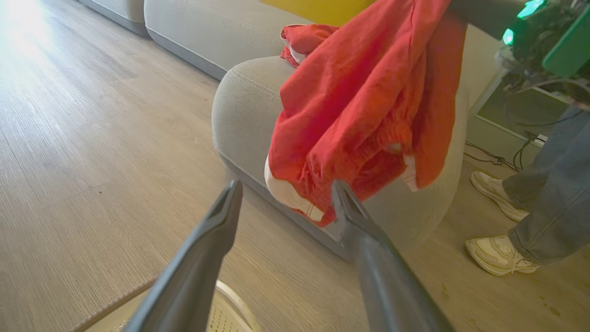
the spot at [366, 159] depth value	7.6 in
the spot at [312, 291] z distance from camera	20.2 in
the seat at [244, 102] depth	19.8 in
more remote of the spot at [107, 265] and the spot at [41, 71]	the spot at [41, 71]
